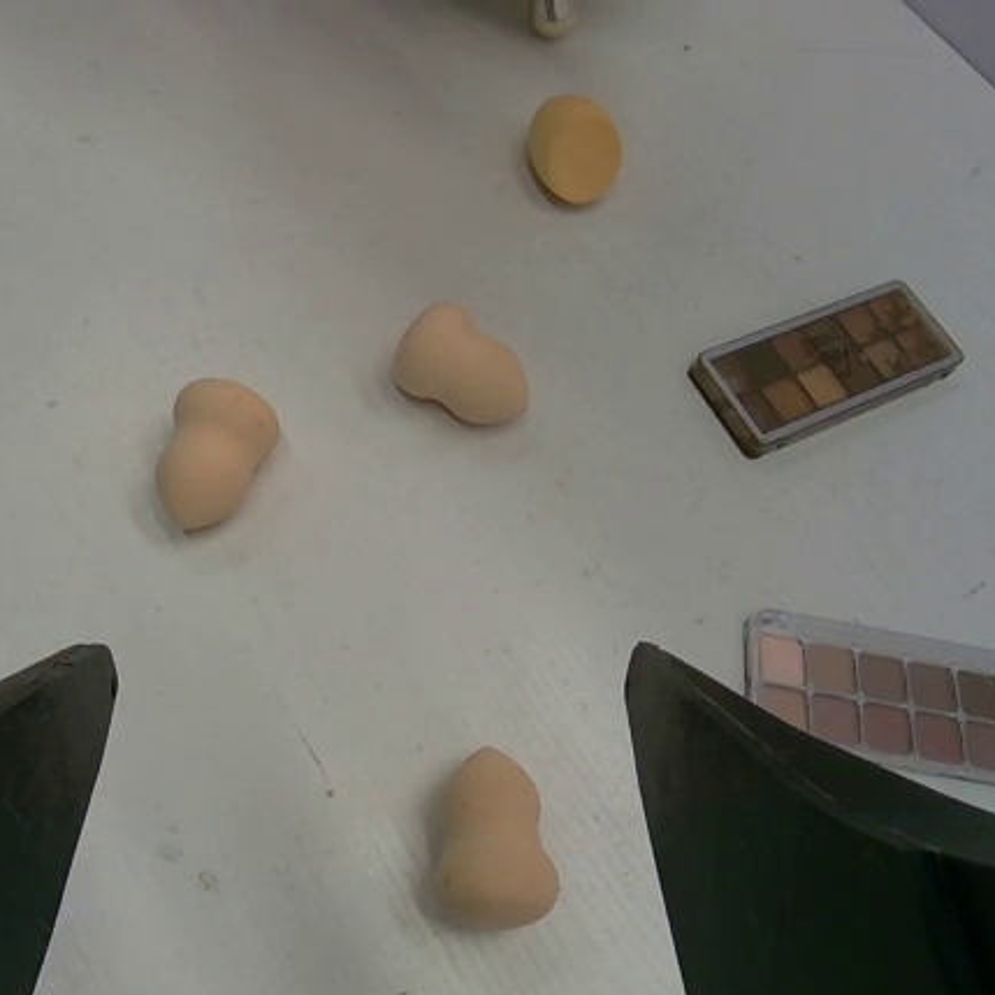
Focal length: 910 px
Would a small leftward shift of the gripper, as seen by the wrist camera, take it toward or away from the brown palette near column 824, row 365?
Away from.

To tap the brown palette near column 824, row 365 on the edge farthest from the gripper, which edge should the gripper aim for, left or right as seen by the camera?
Right.

